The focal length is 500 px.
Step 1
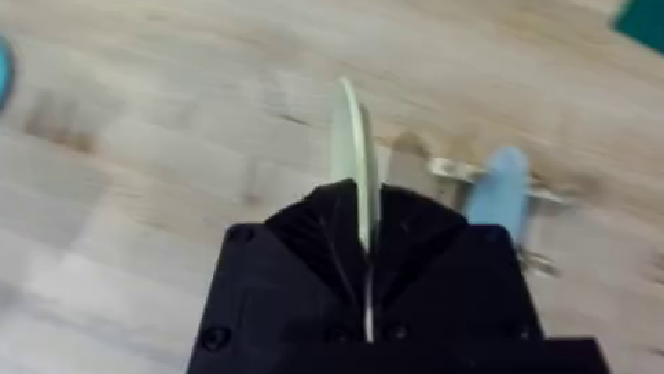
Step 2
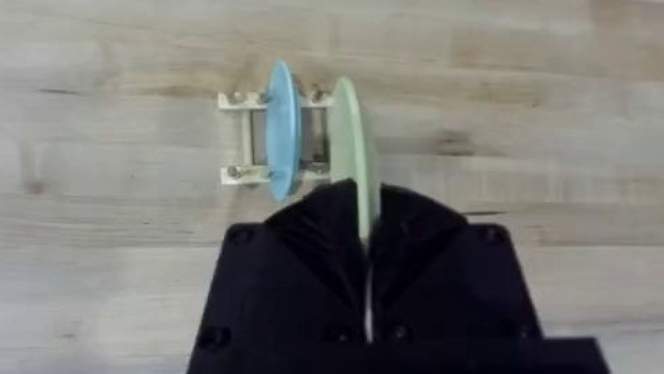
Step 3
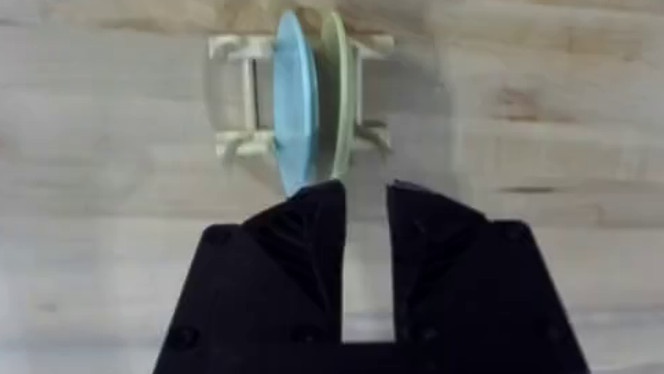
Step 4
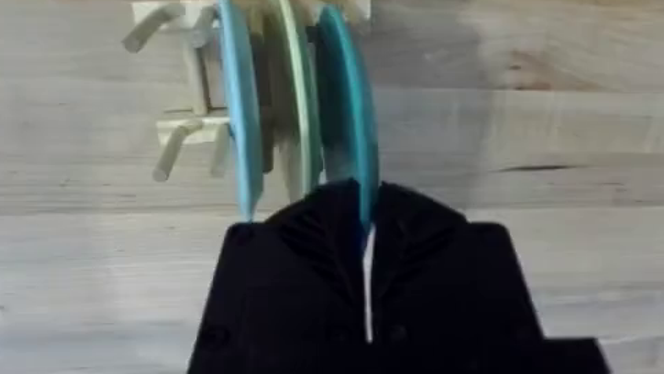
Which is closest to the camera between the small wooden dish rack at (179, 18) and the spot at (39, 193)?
the small wooden dish rack at (179, 18)
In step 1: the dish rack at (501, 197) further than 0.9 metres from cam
no
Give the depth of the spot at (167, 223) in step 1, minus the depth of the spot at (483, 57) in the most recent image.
0.180 metres
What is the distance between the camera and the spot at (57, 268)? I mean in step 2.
0.451 metres
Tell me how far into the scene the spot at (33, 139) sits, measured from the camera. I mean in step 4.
0.310 metres
